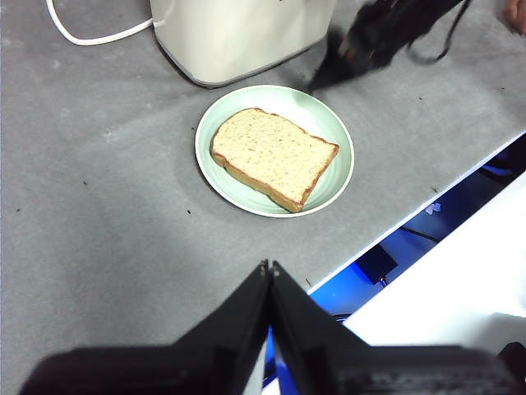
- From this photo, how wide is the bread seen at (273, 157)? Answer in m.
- Around 0.139 m
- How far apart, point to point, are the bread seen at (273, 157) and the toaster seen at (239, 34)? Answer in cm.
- Around 15.4 cm
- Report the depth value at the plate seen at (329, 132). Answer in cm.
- Around 50.4 cm
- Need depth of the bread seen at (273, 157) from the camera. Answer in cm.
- Around 46.1 cm
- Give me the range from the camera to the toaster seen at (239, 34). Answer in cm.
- Around 45.2 cm
